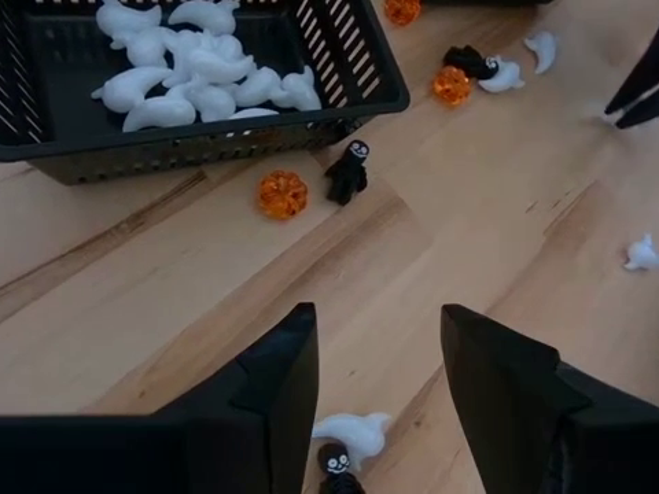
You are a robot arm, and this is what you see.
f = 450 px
### Is it point <4, 146> or point <73, 382> that's farther from the camera?
A: point <73, 382>
B: point <4, 146>
A

